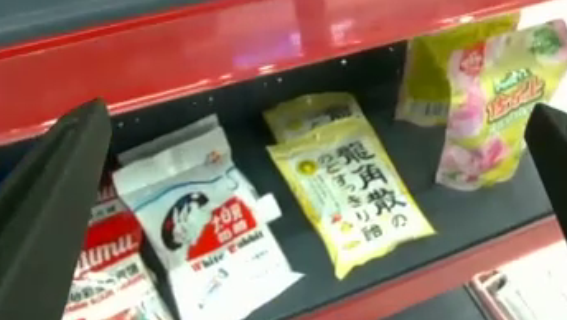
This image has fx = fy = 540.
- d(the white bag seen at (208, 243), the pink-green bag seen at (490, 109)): 13.6 in
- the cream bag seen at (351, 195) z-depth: 25.1 in
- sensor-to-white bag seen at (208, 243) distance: 22.9 in
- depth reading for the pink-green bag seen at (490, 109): 23.5 in
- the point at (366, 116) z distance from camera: 29.6 in
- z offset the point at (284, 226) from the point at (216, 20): 15.5 in
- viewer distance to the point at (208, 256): 22.6 in
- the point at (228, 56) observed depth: 9.7 in
